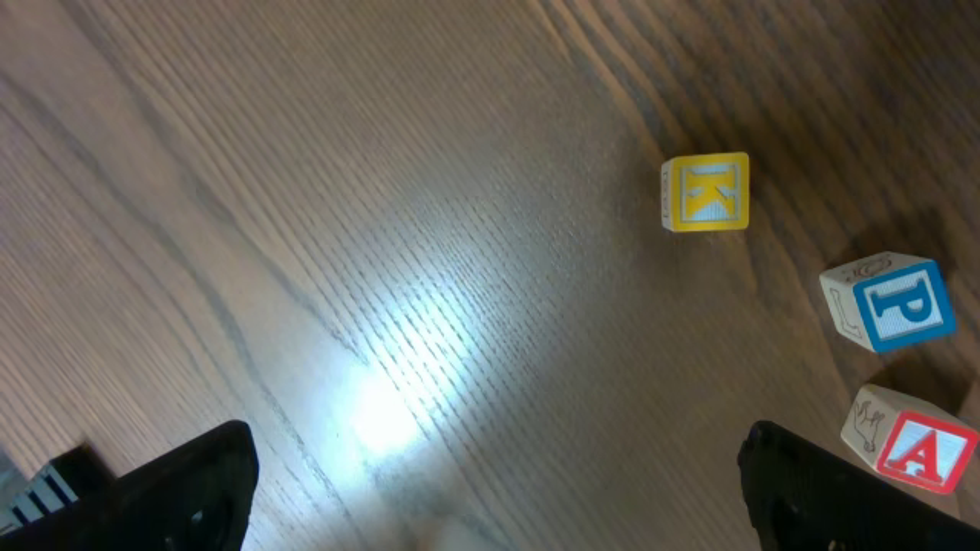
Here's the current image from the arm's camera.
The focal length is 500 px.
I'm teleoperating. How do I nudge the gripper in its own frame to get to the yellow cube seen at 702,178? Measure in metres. 0.084 to the right; 0.020 up; 0.125 forward
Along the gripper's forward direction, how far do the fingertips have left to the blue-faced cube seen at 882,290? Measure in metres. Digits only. 0.099
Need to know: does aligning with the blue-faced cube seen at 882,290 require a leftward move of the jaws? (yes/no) No
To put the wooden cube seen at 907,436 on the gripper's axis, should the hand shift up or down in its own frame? down
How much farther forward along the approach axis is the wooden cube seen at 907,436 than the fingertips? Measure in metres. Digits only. 0.079
